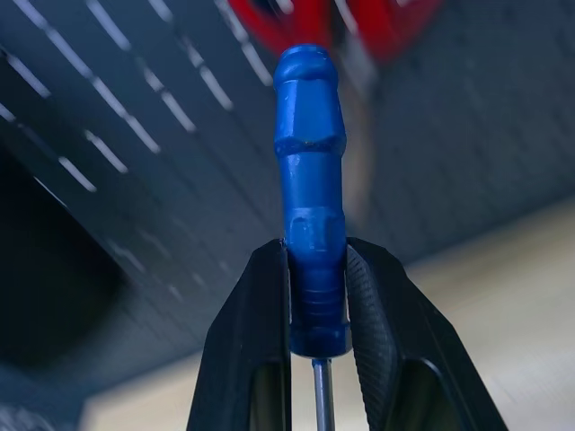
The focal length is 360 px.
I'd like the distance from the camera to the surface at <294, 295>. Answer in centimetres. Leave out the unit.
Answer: 9.5
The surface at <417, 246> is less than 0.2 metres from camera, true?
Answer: no
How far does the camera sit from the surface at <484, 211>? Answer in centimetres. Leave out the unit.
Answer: 25.1
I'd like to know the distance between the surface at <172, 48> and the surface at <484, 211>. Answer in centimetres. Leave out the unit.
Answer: 22.6
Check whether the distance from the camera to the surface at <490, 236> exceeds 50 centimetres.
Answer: no
